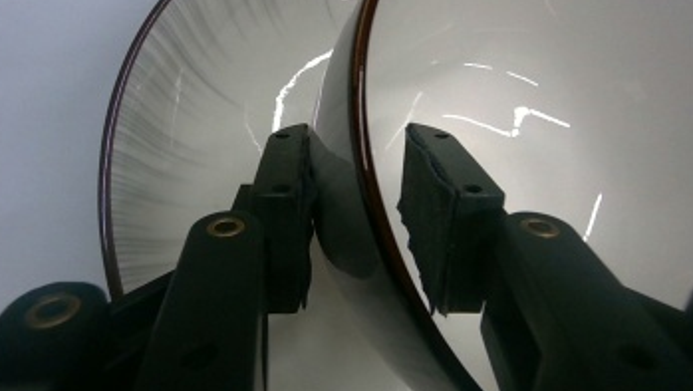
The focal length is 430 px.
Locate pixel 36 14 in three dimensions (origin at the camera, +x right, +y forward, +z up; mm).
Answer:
(-88, 116, 51)

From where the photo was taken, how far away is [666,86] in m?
0.12

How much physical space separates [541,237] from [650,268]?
7.2 centimetres

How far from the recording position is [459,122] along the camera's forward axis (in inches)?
5.51

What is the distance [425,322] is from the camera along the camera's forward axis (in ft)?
0.19

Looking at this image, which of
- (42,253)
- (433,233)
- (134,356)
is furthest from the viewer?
(42,253)

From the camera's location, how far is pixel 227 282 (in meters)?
0.06

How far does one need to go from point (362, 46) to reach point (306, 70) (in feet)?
0.26

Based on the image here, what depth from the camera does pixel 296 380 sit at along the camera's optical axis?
110 millimetres

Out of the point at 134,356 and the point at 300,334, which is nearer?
the point at 134,356

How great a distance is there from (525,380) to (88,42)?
135 mm

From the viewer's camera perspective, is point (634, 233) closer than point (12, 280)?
No

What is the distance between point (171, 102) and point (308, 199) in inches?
1.90

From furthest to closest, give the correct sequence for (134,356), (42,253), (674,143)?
(674,143), (42,253), (134,356)

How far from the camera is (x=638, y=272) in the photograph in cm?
12.1

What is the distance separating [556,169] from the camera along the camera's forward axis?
0.14m

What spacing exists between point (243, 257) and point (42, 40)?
0.10 m

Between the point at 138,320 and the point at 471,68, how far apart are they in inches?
4.54

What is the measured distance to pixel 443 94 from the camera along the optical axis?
139 millimetres

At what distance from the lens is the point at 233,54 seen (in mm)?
118

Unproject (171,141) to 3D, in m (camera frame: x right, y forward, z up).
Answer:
(-0.043, 0.103, 0.013)

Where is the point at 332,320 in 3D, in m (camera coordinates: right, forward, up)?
(-0.004, 0.122, -0.035)

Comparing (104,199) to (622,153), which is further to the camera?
(622,153)
